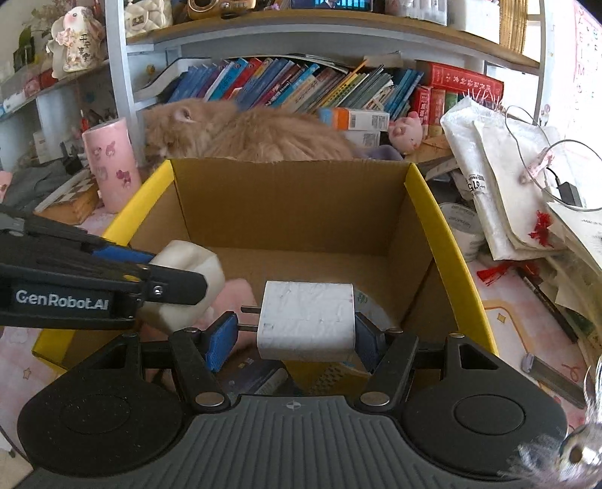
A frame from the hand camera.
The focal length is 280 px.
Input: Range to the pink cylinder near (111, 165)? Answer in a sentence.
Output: It's 38.3 cm away.
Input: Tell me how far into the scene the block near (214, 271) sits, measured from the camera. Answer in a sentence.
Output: It's 16.1 cm away.
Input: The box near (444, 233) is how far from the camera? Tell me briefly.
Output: Close to 16.1 cm.
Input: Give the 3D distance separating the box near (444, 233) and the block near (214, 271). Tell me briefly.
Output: Somewhere around 14.4 cm.
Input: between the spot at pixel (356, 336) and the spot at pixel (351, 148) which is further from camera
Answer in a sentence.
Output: The spot at pixel (351, 148) is further away.
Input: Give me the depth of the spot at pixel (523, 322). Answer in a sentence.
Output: The spot at pixel (523, 322) sits about 23.0 cm away.
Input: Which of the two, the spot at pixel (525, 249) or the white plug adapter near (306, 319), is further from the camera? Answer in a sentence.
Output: I think the spot at pixel (525, 249).
